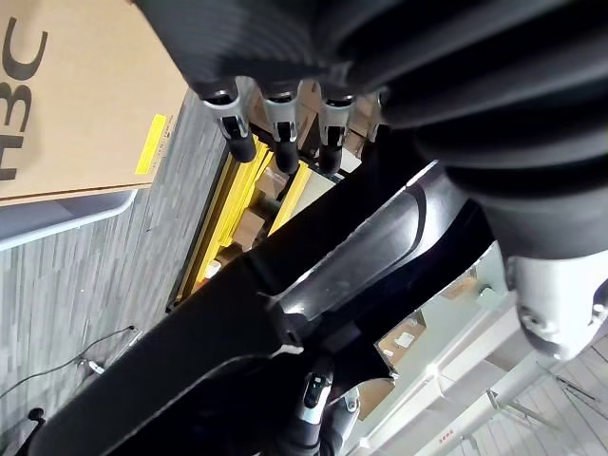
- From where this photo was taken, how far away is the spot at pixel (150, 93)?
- 47 cm
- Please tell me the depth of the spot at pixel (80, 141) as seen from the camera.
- 39 cm
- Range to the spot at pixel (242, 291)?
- 12 cm
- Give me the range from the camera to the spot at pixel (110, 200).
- 61 cm
